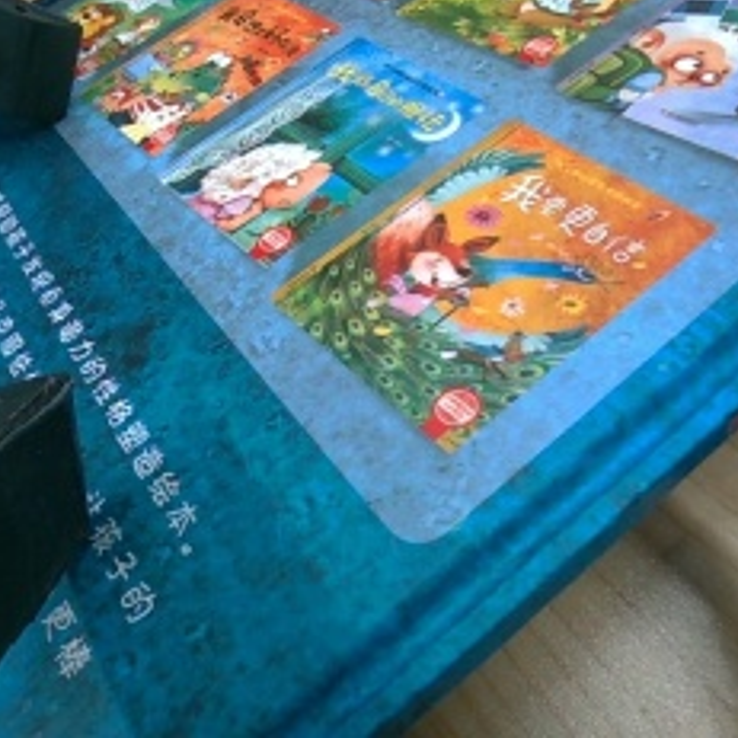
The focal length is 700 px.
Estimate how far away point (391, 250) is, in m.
0.110
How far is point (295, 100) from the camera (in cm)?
13.8
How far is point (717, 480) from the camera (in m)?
0.124
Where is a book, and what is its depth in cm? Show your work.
Location: (279, 174)
Opposite edges: (206, 221), (427, 74)
Size in the image = √((427 - 206)² + (221 - 74)²) = 265 px
True size ≈ 5.0 cm
Distance = focal length × true size / size in the image = 700 × 5.0 / 265 = 13.2 cm
